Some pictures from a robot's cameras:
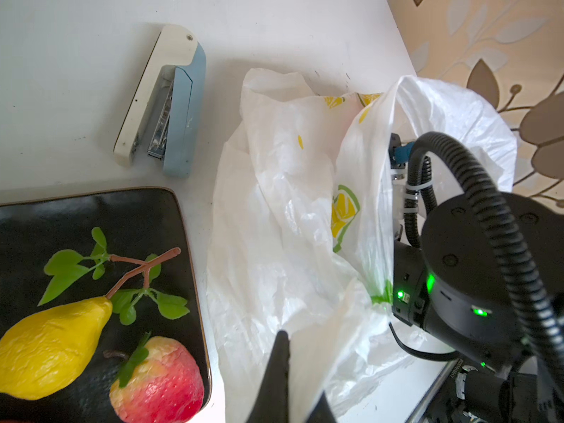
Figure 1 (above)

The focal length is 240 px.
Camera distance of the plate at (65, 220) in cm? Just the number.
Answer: 20.9
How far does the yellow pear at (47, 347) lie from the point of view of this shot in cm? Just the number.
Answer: 16.1
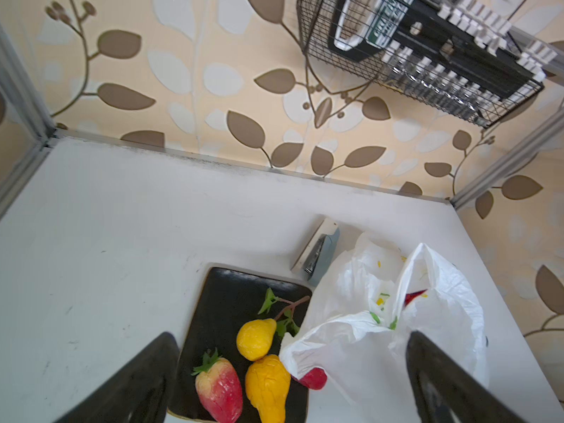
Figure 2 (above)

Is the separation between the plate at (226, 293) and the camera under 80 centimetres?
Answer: yep
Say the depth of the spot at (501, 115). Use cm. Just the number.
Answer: 37.4
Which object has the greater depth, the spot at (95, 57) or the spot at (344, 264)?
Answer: spot at (95, 57)
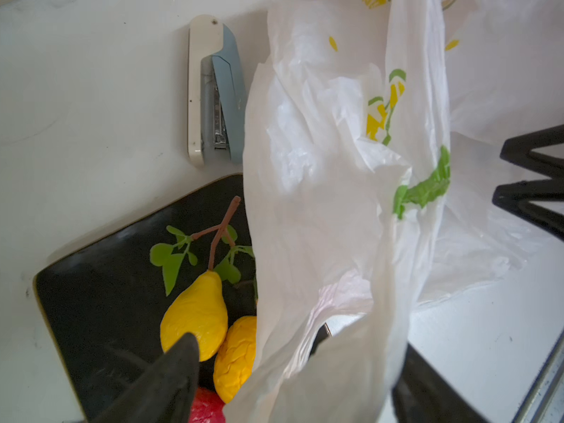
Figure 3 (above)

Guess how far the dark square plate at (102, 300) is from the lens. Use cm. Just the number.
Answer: 21.6
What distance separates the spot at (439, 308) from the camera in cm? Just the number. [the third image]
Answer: 27.1
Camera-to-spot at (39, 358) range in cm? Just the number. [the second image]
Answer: 33.3
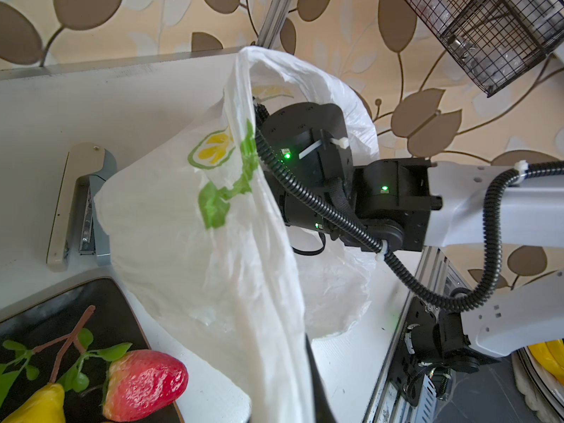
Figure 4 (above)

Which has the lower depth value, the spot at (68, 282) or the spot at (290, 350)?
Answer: spot at (290, 350)
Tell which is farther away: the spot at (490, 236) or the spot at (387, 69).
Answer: spot at (387, 69)
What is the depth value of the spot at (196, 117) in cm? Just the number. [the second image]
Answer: 55.2
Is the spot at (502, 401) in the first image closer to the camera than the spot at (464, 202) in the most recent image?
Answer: nope
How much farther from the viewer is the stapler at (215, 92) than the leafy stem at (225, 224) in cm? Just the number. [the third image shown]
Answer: 4.3
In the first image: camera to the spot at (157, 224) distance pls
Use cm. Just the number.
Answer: 23.6
